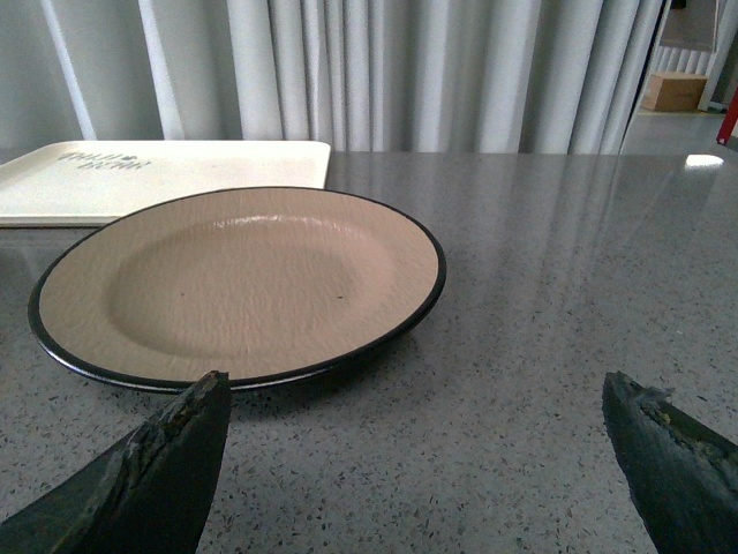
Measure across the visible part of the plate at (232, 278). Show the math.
True span ≈ 21.0 cm
Opposite edges: (31, 301), (444, 278)
Apparent span = √((444 - 31)² + (301 - 278)²) = 414 px
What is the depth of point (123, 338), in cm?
21.6
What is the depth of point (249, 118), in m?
0.641
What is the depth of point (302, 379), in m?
0.183
